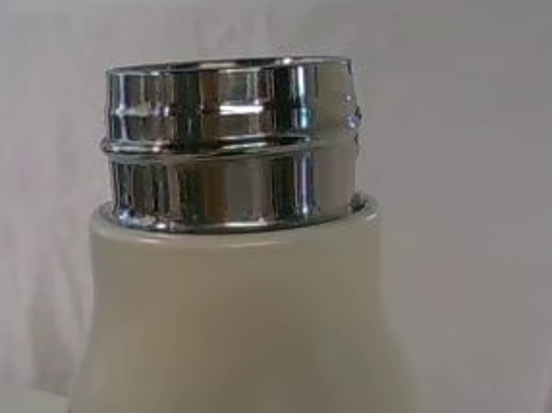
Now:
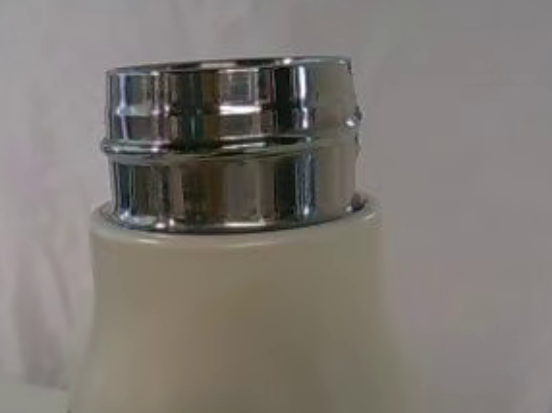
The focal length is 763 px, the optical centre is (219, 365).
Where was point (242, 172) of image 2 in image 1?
moved
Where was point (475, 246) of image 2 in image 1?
[470, 295]
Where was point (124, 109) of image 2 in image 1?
on the gripper
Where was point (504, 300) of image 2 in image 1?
[494, 348]
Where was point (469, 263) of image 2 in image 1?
[463, 311]
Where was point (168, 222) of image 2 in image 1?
moved
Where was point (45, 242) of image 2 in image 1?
[62, 255]
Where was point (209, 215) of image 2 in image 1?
moved
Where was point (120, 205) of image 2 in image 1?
on the gripper
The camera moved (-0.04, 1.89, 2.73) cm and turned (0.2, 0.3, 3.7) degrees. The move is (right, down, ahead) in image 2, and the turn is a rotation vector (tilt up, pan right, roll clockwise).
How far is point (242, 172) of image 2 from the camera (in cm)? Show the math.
Same point in image 1: it moved, so can't triangulate
Depth: about 10.6 cm
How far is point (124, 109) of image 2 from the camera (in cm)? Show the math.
Same point in image 1: it moves with the camera, so can't triangulate
Depth: about 11.1 cm
